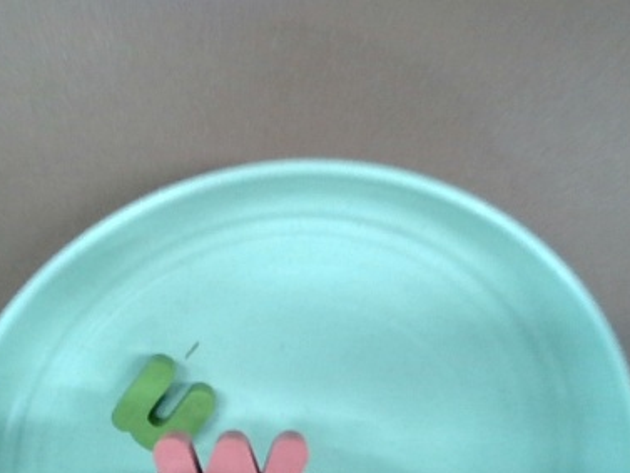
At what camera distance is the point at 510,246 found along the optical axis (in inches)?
7.09

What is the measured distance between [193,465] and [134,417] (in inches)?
1.68

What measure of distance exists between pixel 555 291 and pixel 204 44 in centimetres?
12.0

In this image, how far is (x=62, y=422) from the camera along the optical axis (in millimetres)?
179

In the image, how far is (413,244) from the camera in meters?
0.19

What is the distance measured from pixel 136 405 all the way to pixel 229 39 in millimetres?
108

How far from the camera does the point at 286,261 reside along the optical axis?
7.36 inches

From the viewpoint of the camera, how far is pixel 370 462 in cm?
19.8

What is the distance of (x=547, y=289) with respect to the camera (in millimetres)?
184

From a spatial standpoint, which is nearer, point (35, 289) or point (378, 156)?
point (35, 289)

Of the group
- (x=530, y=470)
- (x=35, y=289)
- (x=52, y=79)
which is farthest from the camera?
(x=530, y=470)

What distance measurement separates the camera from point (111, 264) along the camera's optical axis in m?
0.17

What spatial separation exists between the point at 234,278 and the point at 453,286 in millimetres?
64

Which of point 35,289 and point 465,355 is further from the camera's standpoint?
point 465,355

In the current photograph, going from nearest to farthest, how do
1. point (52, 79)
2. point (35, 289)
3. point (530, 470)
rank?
point (35, 289) → point (52, 79) → point (530, 470)

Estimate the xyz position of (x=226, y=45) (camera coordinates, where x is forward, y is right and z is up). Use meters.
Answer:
(0.186, -0.025, 0.054)

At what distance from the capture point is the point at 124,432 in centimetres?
18.5

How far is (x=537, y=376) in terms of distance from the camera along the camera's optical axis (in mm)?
196

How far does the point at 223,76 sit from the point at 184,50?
1.3 centimetres

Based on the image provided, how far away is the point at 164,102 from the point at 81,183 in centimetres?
3.3

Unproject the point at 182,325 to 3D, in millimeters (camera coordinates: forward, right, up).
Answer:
(185, -38, -26)

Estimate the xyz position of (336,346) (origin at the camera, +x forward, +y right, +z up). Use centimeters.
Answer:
(19.3, 0.6, -3.3)

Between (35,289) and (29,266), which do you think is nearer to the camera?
(35,289)
